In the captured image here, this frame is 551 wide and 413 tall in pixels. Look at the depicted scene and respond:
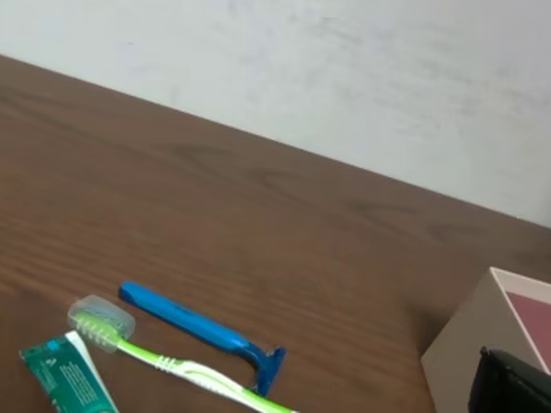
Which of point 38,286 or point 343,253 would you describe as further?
point 343,253

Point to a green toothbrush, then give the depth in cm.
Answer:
(215, 385), 29.1 cm

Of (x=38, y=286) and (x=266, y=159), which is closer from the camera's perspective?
(x=38, y=286)

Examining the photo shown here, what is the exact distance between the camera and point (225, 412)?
28.6 centimetres

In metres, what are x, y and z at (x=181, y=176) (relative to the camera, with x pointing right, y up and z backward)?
(-0.091, 0.029, -0.482)

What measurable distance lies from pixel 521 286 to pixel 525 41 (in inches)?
13.33

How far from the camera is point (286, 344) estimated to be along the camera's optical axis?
0.349m

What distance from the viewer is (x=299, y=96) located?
1.965 feet

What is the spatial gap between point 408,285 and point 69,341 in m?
0.300

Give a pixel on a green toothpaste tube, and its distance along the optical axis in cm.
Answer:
[90,412], 23.8 cm

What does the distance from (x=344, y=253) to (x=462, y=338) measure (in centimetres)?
14.9

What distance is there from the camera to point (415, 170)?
653 millimetres

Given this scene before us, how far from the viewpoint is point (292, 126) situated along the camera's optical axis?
619 mm

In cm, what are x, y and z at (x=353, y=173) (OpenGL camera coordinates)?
(9.2, 4.0, -63.0)

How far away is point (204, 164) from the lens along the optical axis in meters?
0.519

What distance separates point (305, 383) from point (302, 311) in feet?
0.218

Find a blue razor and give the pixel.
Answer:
(201, 328)

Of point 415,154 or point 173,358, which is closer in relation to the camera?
point 173,358

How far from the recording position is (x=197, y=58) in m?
0.574

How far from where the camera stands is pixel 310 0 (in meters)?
0.544
